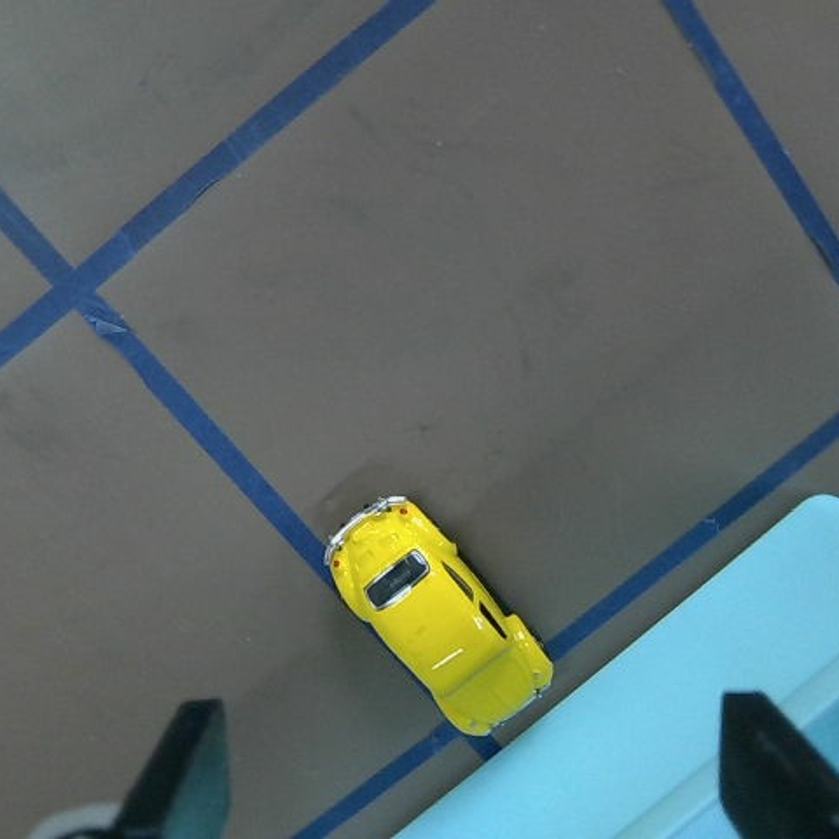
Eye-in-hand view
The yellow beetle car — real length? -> 99 millimeters
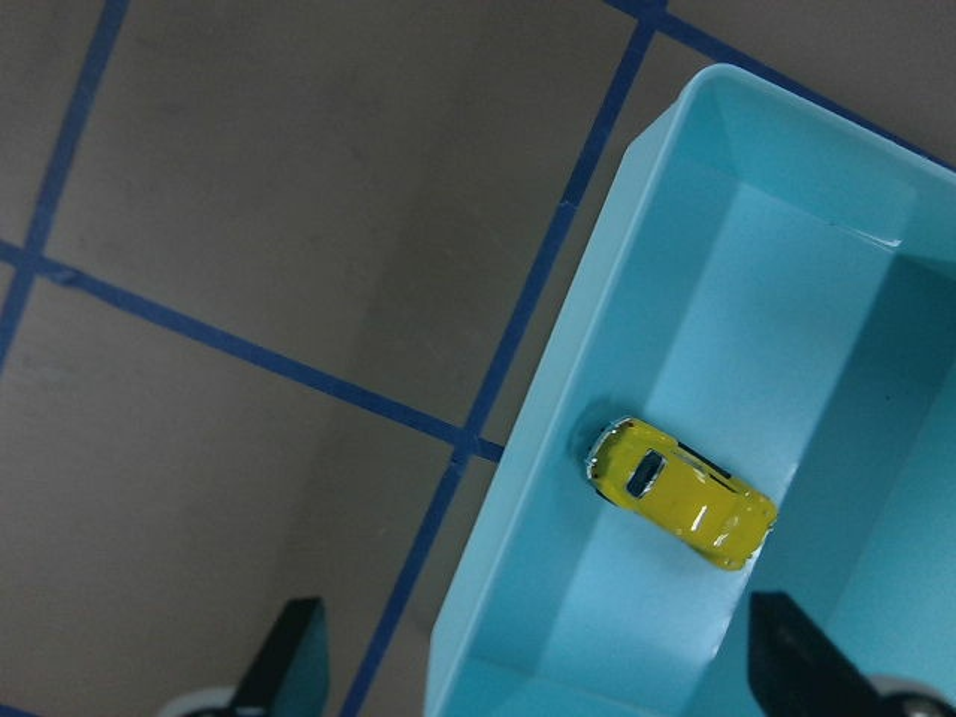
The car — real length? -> 103 millimeters
